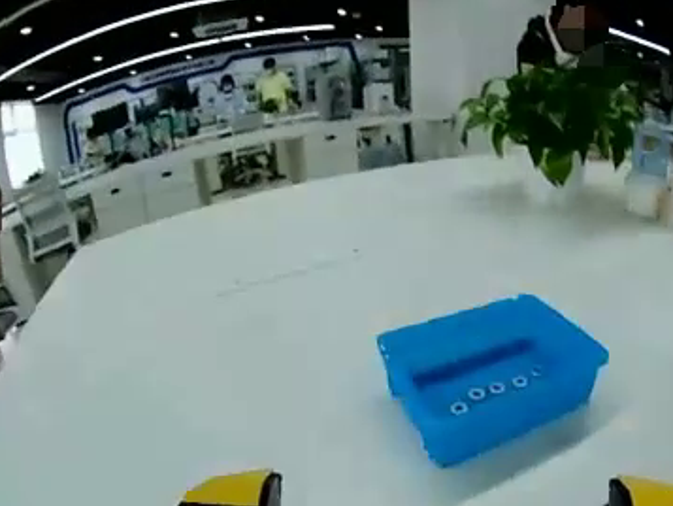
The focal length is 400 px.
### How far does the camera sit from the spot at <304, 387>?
Its depth is about 0.372 metres.

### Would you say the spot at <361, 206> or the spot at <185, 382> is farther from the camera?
I'd go with the spot at <361, 206>.

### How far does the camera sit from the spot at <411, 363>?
Roughly 0.349 metres from the viewpoint.

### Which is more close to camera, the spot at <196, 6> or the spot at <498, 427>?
The spot at <498, 427> is in front.

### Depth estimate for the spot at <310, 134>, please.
Somewhere near 2.642 metres.

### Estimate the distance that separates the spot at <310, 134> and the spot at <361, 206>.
Somewhere around 1.905 metres.

